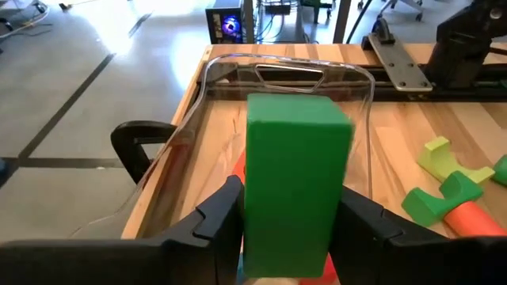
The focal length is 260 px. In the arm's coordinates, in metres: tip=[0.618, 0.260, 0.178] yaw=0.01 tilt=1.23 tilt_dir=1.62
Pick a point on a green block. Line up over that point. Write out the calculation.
Green block: at (297, 178)
Spot straight below the gripper: (279, 189)
Offset right in the image ~ 0.005 m
Offset up in the image ~ -0.020 m (as if seen from straight overhead; perspective puts the point's pixel above the landing spot)
Image right, in the arm's axes = (cos(yaw), sin(yaw)) = (cos(0.01), sin(0.01)) = (1.000, 0.010)
Image up, in the arm's axes = (-sin(yaw), cos(yaw)) = (-0.010, 1.000)
Move = offset right * image right + offset up * image up = 0.005 * (1.000, 0.010) + (-0.020) * (-0.010, 1.000) = (0.005, -0.020) m
New position = tip + move = (0.618, 0.260) + (0.005, -0.020) = (0.623, 0.240) m
Distance to move = sqrt(0.005**2 + (-0.020)**2) = 0.021 m
Already lined up (within 0.02 m)? 0.021 >= 0.02, so no
